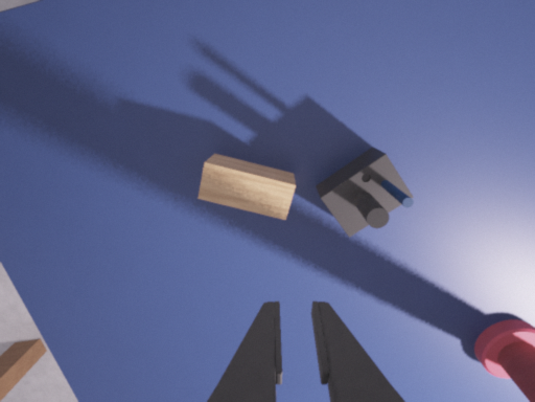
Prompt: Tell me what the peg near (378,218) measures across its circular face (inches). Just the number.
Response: 0.8

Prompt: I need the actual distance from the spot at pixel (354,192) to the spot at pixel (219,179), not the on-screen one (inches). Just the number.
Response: 5.7

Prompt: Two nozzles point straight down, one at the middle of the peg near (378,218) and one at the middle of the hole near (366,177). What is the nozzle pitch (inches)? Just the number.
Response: 1.0

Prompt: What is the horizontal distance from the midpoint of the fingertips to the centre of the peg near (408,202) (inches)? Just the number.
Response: 4.2

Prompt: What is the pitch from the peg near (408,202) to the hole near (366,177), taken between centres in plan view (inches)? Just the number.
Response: 0.9

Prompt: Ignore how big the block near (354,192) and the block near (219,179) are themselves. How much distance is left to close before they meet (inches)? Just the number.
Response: 1.2

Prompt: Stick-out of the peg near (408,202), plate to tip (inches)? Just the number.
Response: 2.4

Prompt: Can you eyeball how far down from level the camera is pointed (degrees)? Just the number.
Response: 71

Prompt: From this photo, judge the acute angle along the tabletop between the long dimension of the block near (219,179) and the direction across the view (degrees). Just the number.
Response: 14

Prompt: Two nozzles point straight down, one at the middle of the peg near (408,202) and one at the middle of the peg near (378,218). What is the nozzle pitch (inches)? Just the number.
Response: 1.1

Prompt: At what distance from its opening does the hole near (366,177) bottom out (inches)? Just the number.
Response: 0.2

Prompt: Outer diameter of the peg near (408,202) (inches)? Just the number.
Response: 0.4

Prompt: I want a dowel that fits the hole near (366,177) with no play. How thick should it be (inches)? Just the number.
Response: 0.4

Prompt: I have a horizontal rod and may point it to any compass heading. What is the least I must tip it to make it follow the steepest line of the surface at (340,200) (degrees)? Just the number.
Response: 0

